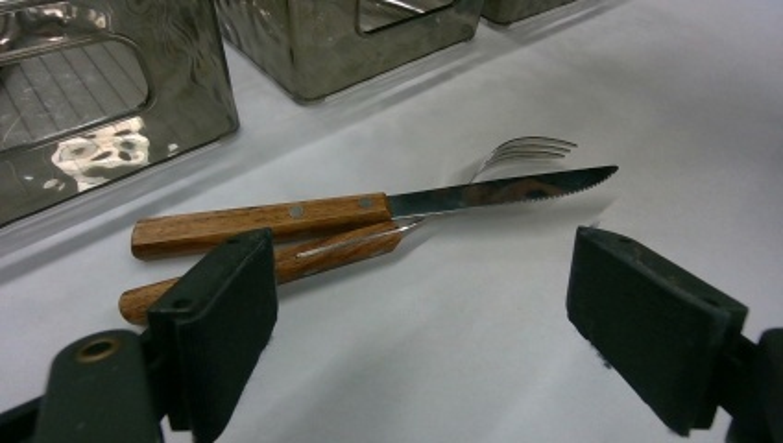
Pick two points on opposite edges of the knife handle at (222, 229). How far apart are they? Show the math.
Physical size ≈ 9.6 cm
Edge pixels: (132, 241), (389, 208)
Size in the image = sqrt((389 - 132)^2 + (241 - 208)^2) = 259 px
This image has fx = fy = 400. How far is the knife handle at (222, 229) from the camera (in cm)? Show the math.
Distance from the camera = focal length * physical size / size in the image = 400 * 9.6 / 259 = 14.8 cm
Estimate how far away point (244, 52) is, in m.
0.240
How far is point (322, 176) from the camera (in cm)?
19.0
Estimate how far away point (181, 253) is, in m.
0.152
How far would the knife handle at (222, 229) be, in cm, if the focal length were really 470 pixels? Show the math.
Distance from the camera = focal length * physical size / size in the image = 470 * 9.6 / 259 = 17.4 cm
